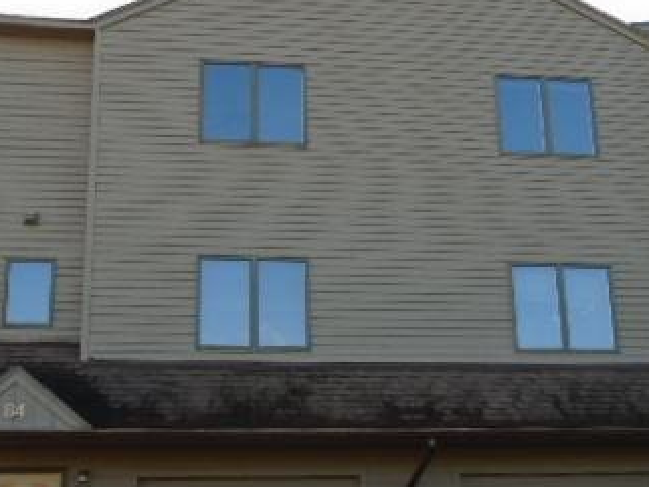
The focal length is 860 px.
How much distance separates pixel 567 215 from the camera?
503 inches

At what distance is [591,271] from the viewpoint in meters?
12.6

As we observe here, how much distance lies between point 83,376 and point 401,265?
180 inches

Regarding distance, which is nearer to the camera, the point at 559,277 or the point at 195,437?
the point at 195,437

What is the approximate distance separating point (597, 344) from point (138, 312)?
256 inches

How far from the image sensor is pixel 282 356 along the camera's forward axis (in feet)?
37.6

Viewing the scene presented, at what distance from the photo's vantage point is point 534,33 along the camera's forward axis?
44.4ft

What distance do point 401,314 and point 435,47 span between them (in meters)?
4.19

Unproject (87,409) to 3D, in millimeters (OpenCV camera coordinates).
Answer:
(-2845, 1995, 10199)

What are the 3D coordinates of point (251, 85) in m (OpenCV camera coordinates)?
(-1.06, -2.30, 12.60)

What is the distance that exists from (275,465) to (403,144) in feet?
16.3

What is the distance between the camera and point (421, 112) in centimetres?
1282

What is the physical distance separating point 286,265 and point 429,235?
2.13 meters

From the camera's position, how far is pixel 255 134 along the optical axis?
489 inches

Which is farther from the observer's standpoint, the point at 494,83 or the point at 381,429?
the point at 494,83

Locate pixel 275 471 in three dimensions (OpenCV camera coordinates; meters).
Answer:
(-0.63, 2.98, 11.04)

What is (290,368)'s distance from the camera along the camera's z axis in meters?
11.3

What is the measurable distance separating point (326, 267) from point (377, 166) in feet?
5.62

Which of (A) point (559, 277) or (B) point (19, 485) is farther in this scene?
(A) point (559, 277)

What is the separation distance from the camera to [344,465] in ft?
36.4

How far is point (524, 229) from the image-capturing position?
41.3 feet
